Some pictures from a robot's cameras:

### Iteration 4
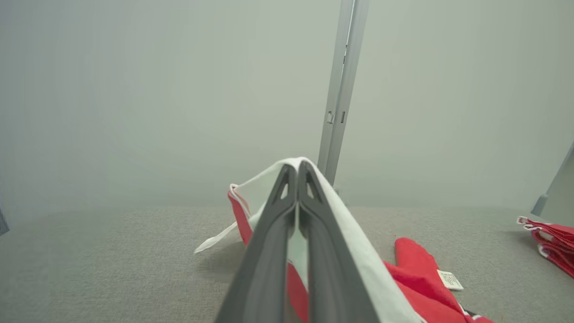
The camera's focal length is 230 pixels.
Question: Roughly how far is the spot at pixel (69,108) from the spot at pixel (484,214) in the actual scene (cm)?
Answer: Roughly 91.3 centimeters.

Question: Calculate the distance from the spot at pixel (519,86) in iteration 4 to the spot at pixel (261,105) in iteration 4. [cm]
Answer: Roughly 74.1 centimeters.

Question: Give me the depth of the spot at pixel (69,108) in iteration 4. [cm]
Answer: Roughly 50.2 centimeters.


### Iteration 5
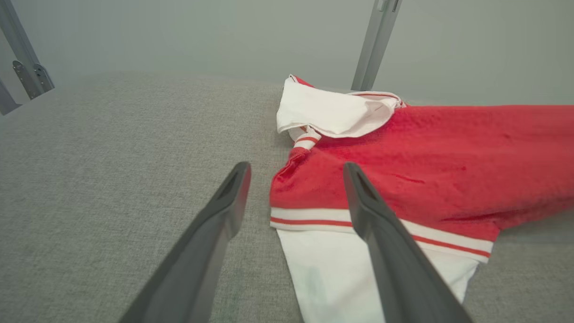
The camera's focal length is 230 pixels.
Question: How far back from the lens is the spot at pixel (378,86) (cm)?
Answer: Roughly 69.3 centimeters.

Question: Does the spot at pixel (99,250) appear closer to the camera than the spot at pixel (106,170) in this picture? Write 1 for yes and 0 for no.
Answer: 1

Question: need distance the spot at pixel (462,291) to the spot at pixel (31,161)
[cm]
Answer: Roughly 35.4 centimeters.


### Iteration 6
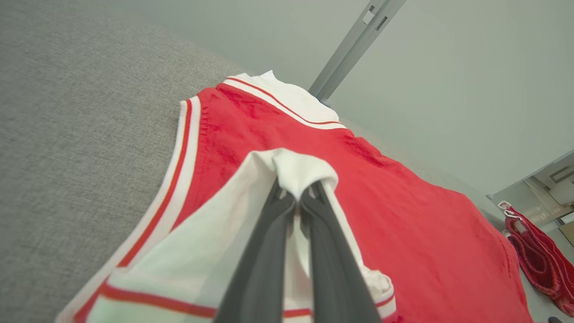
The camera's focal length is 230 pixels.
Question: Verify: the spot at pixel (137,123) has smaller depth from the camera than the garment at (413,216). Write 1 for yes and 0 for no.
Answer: 1

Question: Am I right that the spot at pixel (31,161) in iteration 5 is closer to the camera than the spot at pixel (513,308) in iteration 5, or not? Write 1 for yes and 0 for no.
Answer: 0

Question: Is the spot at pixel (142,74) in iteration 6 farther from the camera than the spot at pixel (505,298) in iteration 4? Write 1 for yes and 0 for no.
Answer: 0

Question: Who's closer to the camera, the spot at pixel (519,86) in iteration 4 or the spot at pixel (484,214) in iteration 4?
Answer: The spot at pixel (484,214) in iteration 4.

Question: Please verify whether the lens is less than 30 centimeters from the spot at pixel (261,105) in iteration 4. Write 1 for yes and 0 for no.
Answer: 0

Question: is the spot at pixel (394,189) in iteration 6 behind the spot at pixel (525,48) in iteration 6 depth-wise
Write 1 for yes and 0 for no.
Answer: 0

